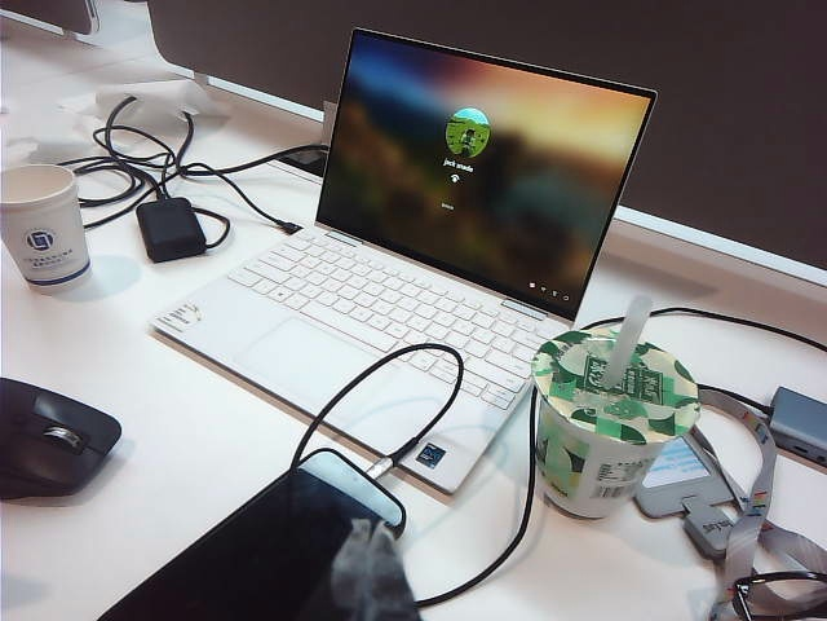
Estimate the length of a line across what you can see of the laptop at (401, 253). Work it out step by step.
Real size: about 33.7 cm
Edge pixels: (310, 415), (509, 61)
Size in pixels = sqrt((509 - 310)^2 + (415 - 61)^2) = 406 px
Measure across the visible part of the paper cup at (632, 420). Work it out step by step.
Real size: about 8.5 cm
Edge pixels: (537, 425), (696, 418)
Size in pixels = sqrt((696 - 537)^2 + (425 - 418)^2) = 159 px
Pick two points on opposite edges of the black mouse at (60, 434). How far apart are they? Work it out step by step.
Real size: about 6.2 cm
Edge pixels: (60, 395), (60, 494)
Size in pixels = 494 - 395 = 99 px
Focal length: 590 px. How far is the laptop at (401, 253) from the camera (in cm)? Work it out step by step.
Depth = focal length * real size / size in pixels = 590 * 33.7 / 406 = 49.0 cm
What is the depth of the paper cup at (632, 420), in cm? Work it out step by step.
Depth = focal length * real size / size in pixels = 590 * 8.5 / 159 = 31.5 cm
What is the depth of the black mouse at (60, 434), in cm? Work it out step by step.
Depth = focal length * real size / size in pixels = 590 * 6.2 / 99 = 36.9 cm
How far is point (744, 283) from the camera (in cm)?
59.0
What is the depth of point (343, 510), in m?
0.352
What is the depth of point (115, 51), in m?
1.110
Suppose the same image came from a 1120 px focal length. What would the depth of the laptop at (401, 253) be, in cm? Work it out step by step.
Depth = focal length * real size / size in pixels = 1120 * 33.7 / 406 = 93.0 cm
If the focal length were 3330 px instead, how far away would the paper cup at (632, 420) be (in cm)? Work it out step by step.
Depth = focal length * real size / size in pixels = 3330 * 8.5 / 159 = 178.0 cm
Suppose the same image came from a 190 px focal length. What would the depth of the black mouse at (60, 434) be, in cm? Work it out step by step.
Depth = focal length * real size / size in pixels = 190 * 6.2 / 99 = 11.9 cm
